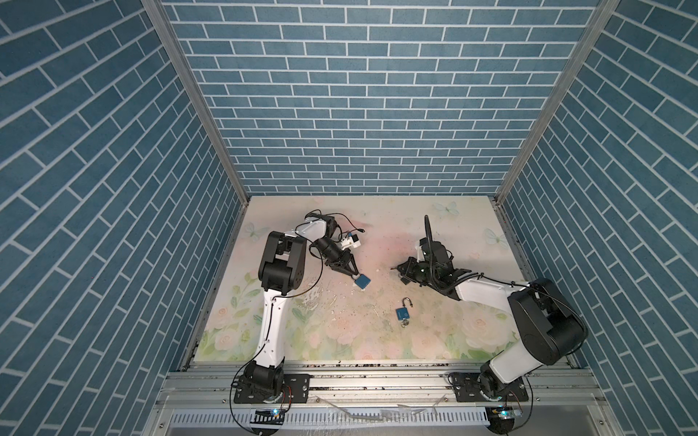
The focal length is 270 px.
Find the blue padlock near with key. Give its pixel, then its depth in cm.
(402, 313), 88.3 cm
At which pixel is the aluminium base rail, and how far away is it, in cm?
(347, 399), 74.6 cm
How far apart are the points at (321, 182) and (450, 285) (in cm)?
76.0
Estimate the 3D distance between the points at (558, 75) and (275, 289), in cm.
107.8
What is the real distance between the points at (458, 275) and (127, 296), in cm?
81.4
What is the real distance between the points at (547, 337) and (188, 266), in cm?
97.3
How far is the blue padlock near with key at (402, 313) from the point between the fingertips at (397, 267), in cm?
15.4
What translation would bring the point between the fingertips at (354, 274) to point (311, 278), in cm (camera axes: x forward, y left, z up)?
0.6, 16.1, -1.8
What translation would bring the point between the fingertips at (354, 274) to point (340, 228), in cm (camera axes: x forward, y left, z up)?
0.4, 5.2, 16.5
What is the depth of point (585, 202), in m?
0.796
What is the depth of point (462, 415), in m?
0.720
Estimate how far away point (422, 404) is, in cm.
73.5
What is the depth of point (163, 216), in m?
0.754
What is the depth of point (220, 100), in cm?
91.9
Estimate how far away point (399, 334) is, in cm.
85.3
